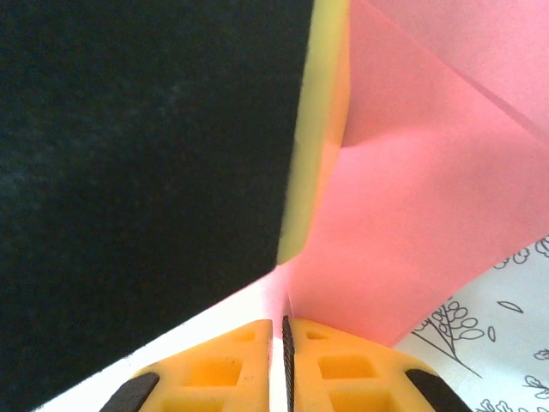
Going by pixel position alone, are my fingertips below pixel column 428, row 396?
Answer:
no
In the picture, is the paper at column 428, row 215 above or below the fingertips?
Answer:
above
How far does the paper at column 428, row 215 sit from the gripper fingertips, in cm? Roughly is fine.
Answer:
5 centimeters
